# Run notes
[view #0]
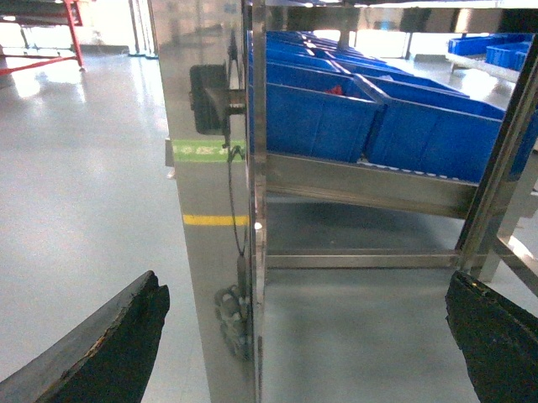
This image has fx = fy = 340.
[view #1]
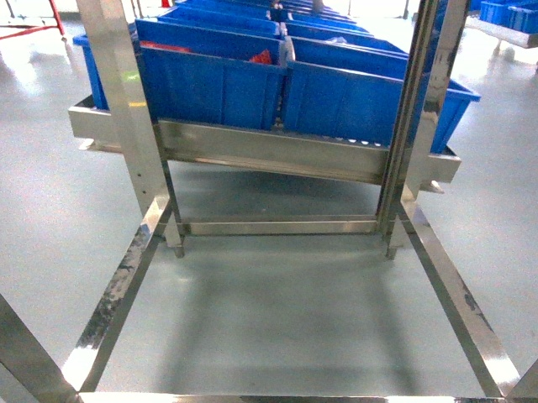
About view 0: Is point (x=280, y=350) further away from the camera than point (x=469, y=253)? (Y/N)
N

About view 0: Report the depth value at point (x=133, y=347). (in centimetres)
8.1 cm

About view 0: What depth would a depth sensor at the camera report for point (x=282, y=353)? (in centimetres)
71.4 cm

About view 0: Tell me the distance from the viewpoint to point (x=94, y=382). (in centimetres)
6.7 cm

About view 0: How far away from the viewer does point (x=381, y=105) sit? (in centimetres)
79.6 cm

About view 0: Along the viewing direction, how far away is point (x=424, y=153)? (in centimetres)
88.4 cm

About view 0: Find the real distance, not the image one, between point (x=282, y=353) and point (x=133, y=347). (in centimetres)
69.1 cm

